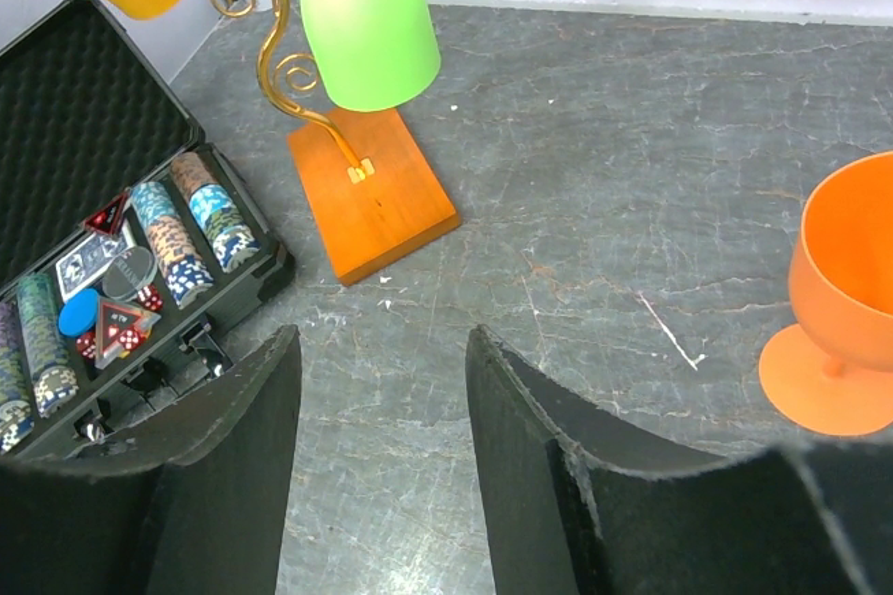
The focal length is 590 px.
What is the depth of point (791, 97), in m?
0.470
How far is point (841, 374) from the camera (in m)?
0.357
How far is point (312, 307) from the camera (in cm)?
54.1
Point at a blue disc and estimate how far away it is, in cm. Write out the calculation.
Position in the image: (80, 313)
Endpoints: (61, 332), (98, 295)
Size in the image = sqrt((98 - 61)^2 + (332 - 295)^2) = 52 px
Actual size ≈ 4.9 cm
Depth = focal length * actual size / size in the image = 590 * 4.9 / 52 = 55.6 cm
